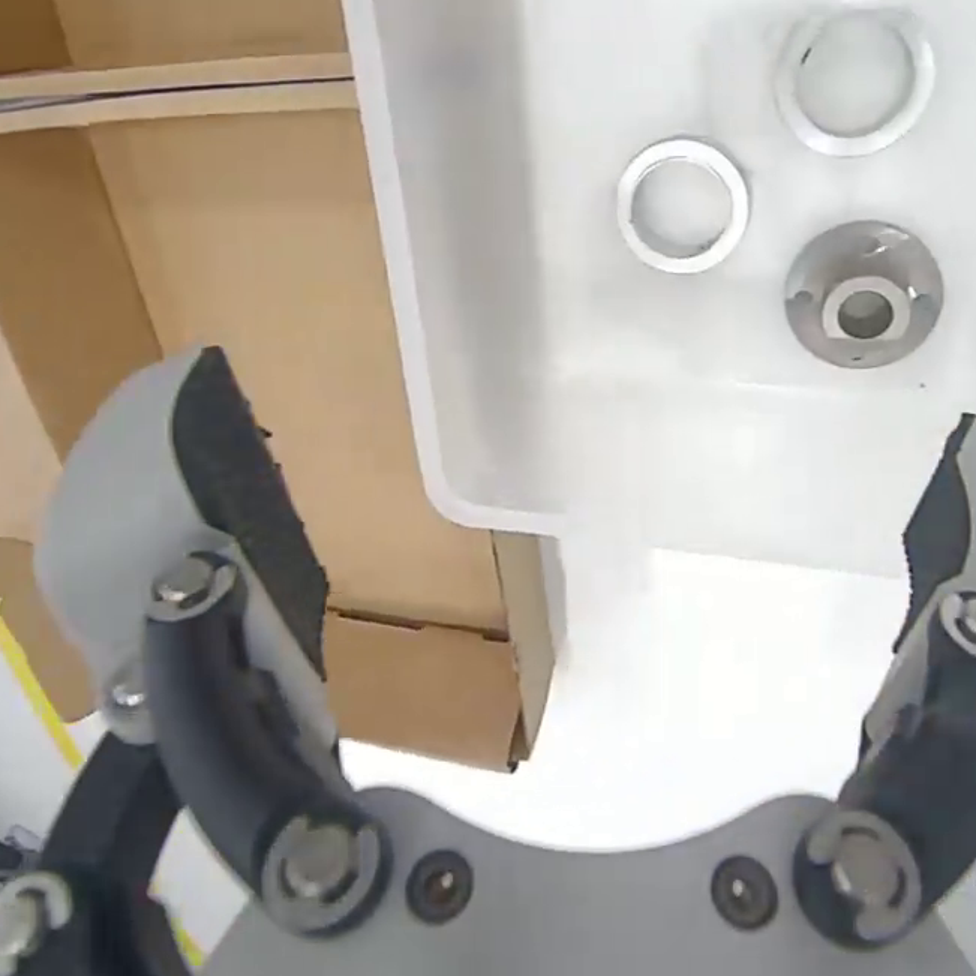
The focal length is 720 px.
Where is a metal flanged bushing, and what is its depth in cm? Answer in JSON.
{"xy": [864, 287], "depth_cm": 24.5}
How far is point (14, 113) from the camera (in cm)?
25.7
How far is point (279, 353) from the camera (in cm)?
35.6
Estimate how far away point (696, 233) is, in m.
0.277
